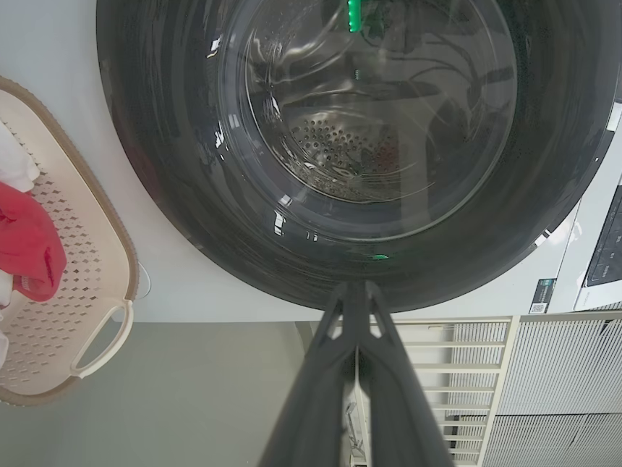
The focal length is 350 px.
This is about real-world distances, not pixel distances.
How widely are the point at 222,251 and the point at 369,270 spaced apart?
0.187 m

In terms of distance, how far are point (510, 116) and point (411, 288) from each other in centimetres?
23.1

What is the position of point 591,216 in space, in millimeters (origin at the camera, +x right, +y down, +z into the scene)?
(371, -25, 421)

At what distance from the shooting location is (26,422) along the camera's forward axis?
0.530 m

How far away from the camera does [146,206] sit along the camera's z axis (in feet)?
1.528

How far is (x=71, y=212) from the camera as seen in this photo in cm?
46.6

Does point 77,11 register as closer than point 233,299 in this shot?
Yes

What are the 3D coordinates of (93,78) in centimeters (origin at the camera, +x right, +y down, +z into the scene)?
(-22.7, -16.2, 40.3)

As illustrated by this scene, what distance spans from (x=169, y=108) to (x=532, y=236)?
1.382 feet

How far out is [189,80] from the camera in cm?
38.6

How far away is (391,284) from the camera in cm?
45.3

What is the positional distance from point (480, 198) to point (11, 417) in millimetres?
701

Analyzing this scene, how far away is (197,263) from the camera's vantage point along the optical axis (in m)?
0.499

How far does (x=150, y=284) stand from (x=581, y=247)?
1.986ft

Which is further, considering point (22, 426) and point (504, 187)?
point (22, 426)

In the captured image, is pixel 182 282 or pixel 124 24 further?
pixel 182 282

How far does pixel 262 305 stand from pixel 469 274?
0.293 meters

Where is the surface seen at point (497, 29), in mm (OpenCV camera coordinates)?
(179, -197, 327)

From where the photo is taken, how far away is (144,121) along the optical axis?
38.7cm

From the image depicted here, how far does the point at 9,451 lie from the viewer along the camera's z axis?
49.9cm

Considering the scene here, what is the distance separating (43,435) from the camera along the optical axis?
550 millimetres
